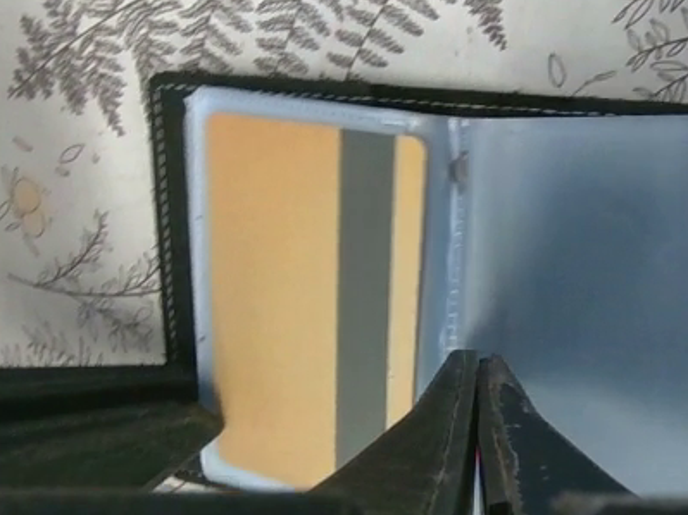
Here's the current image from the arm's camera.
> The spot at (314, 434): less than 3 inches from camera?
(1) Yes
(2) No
2
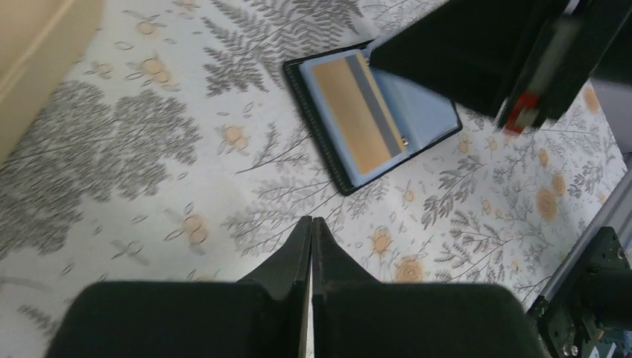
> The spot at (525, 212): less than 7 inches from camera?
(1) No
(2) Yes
1
